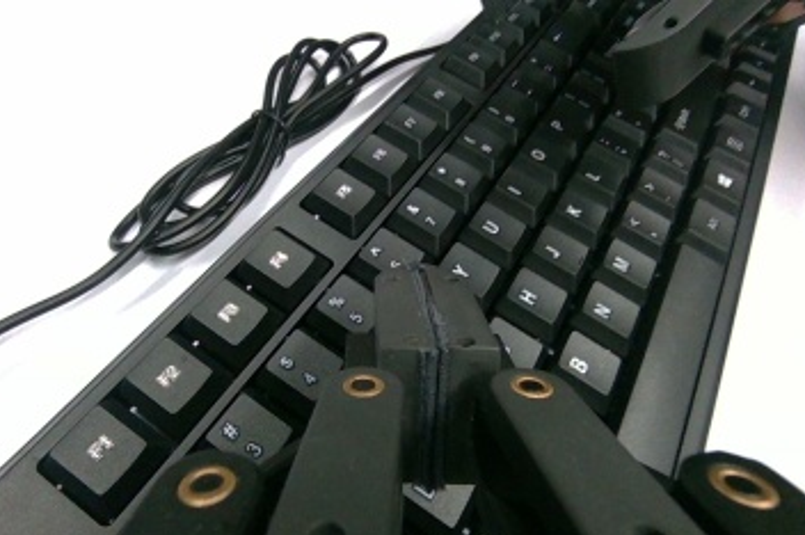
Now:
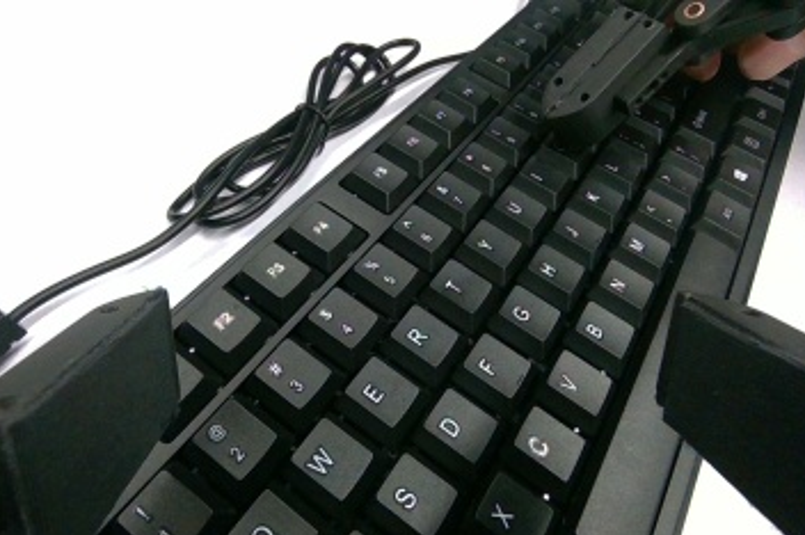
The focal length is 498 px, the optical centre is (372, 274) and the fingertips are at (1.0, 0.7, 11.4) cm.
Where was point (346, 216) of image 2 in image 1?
[308, 243]
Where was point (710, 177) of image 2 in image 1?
[694, 182]
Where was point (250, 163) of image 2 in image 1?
[203, 178]
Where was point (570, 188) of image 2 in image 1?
[550, 201]
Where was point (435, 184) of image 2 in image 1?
[405, 202]
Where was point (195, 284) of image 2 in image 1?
[135, 334]
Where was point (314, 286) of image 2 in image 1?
[272, 330]
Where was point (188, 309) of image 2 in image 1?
[127, 365]
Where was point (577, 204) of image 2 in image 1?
[558, 220]
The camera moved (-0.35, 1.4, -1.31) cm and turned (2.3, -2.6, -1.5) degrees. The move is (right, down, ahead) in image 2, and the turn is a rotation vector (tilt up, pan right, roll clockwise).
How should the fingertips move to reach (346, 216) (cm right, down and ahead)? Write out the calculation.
Match in image 1: (308, 243)
Lens distortion: small
Without the rotation = (308, 243) rotated by (-2.3, 2.6, 1.5) degrees = (332, 262)
Shift in y = 262 - 216 = 46 px
Pixels from centre = 262 - 274 = -12 px
Depth = (focal length * move down - pixels from centre * move ahead) / shift = (498 * 1.4 - (-12) * (-1.31)) / 46 = (697.2 - 15.72) / 46 = 681.48 / 46 = 14.8 cm
Right of the camera = (x - centre x) * depth / focal length = (346 - 372) * 14.8 / 498 = -0.8 cm
Down from the camera = (y - centre y) * depth / focal length = (216 - 274) * 14.8 / 498 = -1.7 cm
From the fingertips = (right, down, depth) - fingertips = (-0.8, -1.7, 14.8) - (1.0, 0.7, 11.4) = (-1.8, -2.4, 3.4) cm
Would closing now pinch that exact spot? no
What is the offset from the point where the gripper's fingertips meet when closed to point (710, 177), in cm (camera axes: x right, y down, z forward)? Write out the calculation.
Match in image 1: (694, 182)
Lens distortion: small
Without the rotation = (694, 182) rotated by (-2.3, 2.6, 1.5) degrees = (727, 209)
Shift in y = 209 - 177 = 32 px
Pixels from centre = 209 - 274 = -65 px
Depth = (focal length * move down - pixels from centre * move ahead) / shift = (498 * 1.4 - (-65) * (-1.31)) / 32 = (697.2 - 85.15) / 32 = 612.05 / 32 = 19.1 cm
Right of the camera ~ 13.1 cm
Down from the camera ~ -3.8 cm
From the fingertips = (right, down, depth) - fingertips = (13.1, -3.8, 19.1) - (1.0, 0.7, 11.4) = (12.1, -4.5, 7.7) cm
Would closing now pinch that exact spot? no
